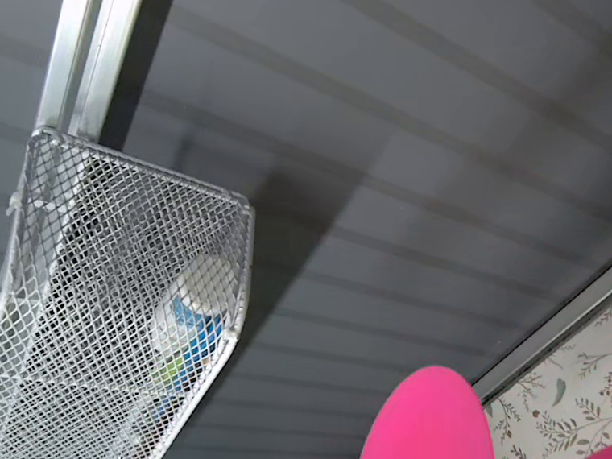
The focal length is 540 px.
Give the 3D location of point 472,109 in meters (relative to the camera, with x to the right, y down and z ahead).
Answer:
(0.116, -0.079, 0.364)

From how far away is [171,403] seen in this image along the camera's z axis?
372mm

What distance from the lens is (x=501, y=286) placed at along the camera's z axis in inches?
20.24

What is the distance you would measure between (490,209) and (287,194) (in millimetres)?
165

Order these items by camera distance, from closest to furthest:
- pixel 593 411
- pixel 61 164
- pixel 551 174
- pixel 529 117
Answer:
pixel 61 164, pixel 529 117, pixel 551 174, pixel 593 411

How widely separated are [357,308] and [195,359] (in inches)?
8.88

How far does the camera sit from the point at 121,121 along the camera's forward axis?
37.2 centimetres

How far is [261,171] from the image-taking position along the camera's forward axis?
0.402 metres

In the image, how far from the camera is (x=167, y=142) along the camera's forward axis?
385 mm

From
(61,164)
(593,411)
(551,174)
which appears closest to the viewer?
(61,164)

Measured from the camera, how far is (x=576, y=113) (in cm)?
36.5

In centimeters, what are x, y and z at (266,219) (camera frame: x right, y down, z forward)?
(-2.5, -0.7, 43.6)

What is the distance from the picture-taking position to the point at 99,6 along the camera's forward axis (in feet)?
0.977

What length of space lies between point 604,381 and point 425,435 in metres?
0.384

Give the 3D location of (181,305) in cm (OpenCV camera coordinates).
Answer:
(-6.4, 4.0, 32.7)

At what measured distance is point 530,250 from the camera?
47.5 centimetres

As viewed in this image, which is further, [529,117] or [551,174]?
[551,174]

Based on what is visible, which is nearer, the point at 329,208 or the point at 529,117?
the point at 529,117

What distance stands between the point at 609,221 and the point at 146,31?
15.35 inches

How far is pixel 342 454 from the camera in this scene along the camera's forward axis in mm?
782

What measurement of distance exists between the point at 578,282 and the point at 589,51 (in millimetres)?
265

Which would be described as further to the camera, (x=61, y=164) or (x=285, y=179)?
(x=285, y=179)

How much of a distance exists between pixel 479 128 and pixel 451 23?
83 mm
